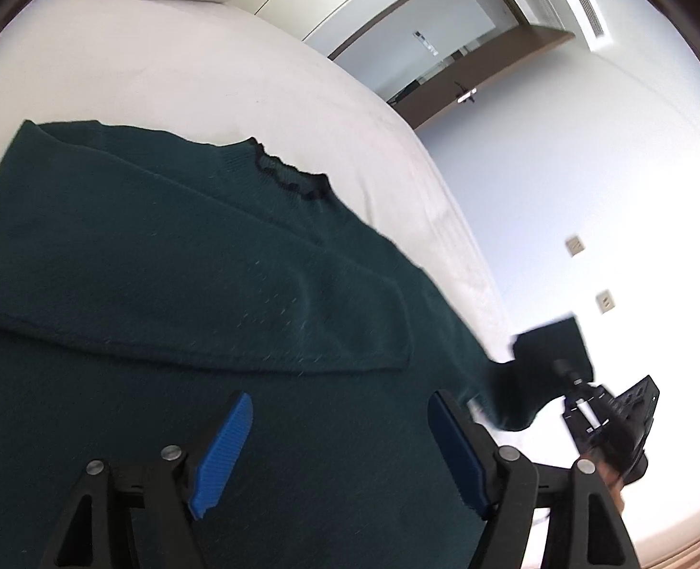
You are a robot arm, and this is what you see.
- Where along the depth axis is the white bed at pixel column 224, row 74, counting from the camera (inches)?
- 12.5 in
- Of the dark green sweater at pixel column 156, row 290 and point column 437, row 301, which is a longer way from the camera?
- Point column 437, row 301
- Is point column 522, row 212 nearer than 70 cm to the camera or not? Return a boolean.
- False
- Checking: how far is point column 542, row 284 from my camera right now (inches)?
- 46.2 in
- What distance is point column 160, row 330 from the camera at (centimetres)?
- 11.2 cm
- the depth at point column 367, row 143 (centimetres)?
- 55.0 cm
